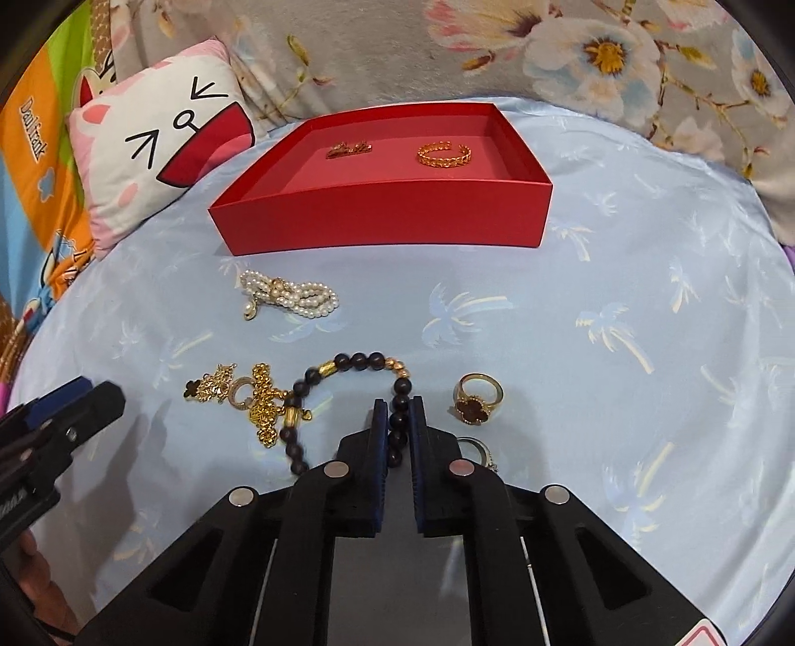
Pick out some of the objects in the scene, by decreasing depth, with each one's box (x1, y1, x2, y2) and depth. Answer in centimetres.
1. gold hair clip: [326, 141, 372, 159], 32.5 cm
2. red box: [209, 102, 552, 255], 28.1 cm
3. gold ring: [417, 142, 472, 168], 27.7 cm
4. white pearl bracelet: [239, 270, 339, 320], 17.1 cm
5. gold hair clip: [183, 363, 312, 448], 13.5 cm
6. black bead bracelet: [279, 352, 412, 476], 12.5 cm
7. gold ring: [454, 373, 504, 425], 12.2 cm
8. silver ring: [457, 436, 498, 473], 11.1 cm

